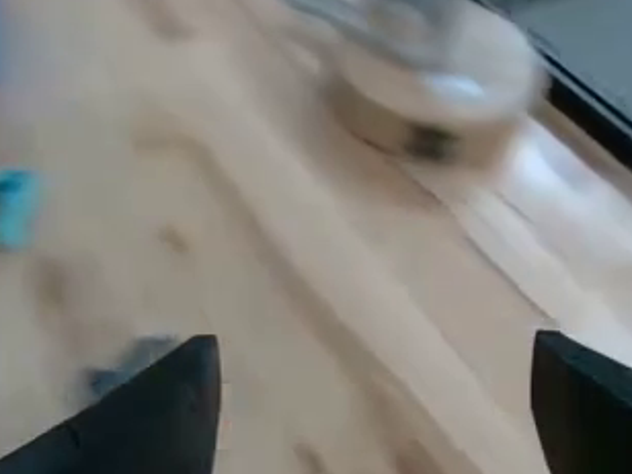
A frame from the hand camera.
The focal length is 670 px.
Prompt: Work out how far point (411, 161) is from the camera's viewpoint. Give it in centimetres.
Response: The depth at point (411, 161) is 41.4 centimeters.

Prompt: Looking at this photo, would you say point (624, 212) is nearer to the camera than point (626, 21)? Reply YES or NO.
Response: YES

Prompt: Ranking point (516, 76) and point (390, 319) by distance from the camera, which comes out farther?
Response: Of point (516, 76) and point (390, 319), the one with the larger depth is point (516, 76).

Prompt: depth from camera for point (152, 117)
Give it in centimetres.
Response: Seen from the camera, point (152, 117) lies at a depth of 42.5 centimeters.

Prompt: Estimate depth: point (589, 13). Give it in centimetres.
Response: The depth at point (589, 13) is 206.1 centimeters.

